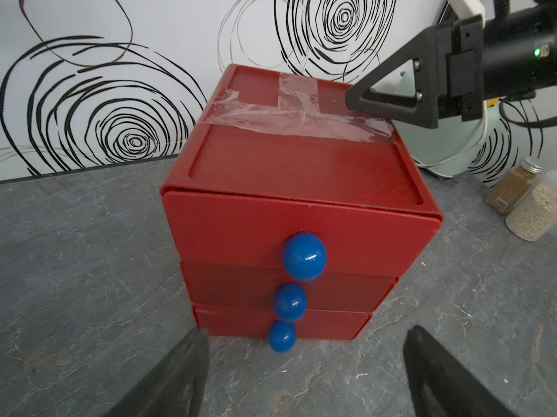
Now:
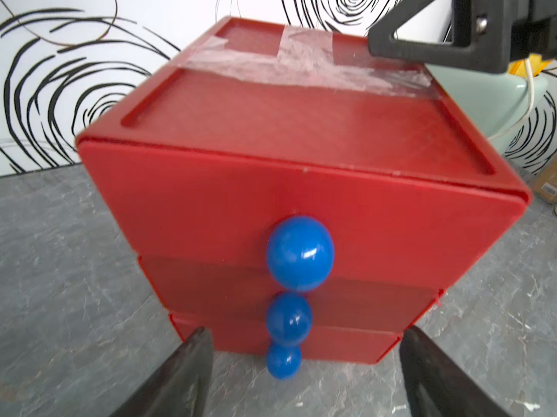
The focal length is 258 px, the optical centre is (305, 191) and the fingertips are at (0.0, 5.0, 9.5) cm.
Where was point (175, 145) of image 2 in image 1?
[227, 191]
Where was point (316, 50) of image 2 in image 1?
[306, 99]
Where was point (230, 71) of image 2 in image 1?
[246, 124]
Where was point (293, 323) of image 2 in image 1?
[294, 305]
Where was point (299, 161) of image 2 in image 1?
[305, 200]
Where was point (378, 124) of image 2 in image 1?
[352, 166]
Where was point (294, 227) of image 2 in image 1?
[301, 240]
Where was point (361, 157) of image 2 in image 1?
[342, 193]
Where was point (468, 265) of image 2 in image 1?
[411, 262]
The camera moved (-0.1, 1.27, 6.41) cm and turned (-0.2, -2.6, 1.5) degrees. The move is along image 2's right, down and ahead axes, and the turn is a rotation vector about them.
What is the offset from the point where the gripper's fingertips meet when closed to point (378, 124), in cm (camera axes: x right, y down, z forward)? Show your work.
In image 1: (352, 166)
Lens distortion: small
Corrected for the turn = (352, 166) rotated by (0.2, 2.6, -1.5) degrees = (364, 163)
Shift in y = 163 - 124 = 39 px
Pixels from centre = 163 - 191 = -28 px
Depth = (focal length × move down - pixels from centre × move ahead) / shift = (258 × 1.27 - (-28) × 6.41) / 39 = (327.66 - (-179.48)) / 39 = 507.14 / 39 = 13.0 cm
Right of the camera ≈ 3.7 cm
Down from the camera ≈ -3.1 cm
Offset = (right, down, depth) - fingertips = (3.7, -3.1, 13.0) - (0.0, 5.0, 9.5) = (3.7, -8.1, 3.5) cm
Between the fingers? no
